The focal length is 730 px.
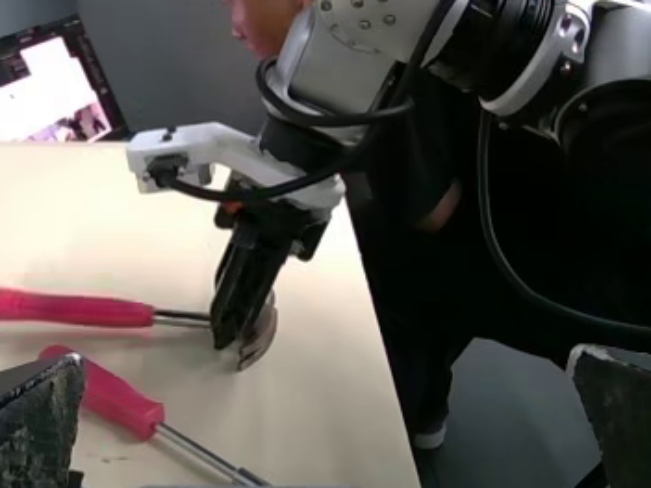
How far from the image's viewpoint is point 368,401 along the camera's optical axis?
0.41 metres

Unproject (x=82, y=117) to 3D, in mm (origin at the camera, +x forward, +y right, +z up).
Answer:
(1103, -370, 192)

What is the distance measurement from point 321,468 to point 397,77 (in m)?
0.19

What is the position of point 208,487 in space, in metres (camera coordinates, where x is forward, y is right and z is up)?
(0.320, -0.053, -0.110)

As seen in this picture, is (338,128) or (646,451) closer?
(646,451)

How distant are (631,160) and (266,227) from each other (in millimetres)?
177

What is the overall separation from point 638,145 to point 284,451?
0.22 meters

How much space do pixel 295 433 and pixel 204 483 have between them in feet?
0.20

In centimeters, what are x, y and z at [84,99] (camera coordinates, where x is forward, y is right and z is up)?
(111.8, -37.2, 22.2)

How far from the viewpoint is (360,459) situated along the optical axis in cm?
36.7

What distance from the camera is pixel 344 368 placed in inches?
17.00

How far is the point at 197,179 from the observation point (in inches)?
15.20

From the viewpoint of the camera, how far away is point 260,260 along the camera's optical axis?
391 mm

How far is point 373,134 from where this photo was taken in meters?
0.35

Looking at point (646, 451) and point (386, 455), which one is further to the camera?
point (386, 455)

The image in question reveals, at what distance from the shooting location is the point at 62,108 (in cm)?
107.2

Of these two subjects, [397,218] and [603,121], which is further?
[397,218]

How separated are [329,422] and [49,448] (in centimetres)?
31.7

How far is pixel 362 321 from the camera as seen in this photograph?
0.47 m

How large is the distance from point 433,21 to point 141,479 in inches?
9.76

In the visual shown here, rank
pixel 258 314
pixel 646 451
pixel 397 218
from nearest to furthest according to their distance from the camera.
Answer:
pixel 646 451
pixel 258 314
pixel 397 218

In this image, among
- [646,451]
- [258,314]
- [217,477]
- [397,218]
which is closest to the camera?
[646,451]

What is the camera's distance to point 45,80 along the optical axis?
3.470ft
